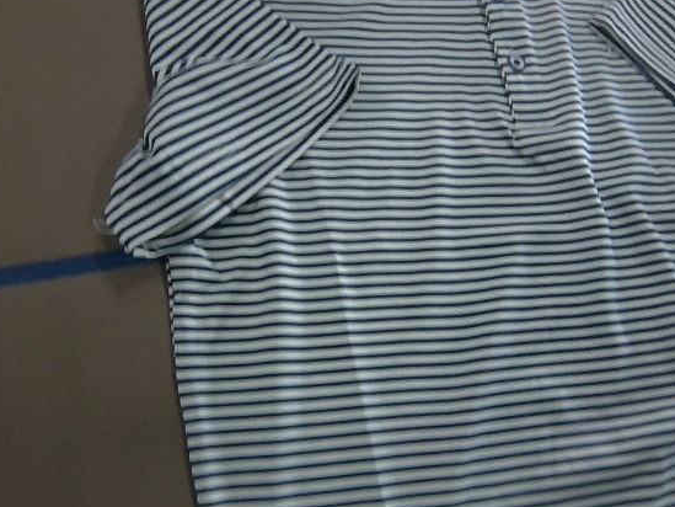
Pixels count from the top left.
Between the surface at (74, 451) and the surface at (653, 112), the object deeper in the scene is the surface at (653, 112).
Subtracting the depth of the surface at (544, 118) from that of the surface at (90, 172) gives -79 millimetres.
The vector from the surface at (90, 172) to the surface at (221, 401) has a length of 132 millimetres.
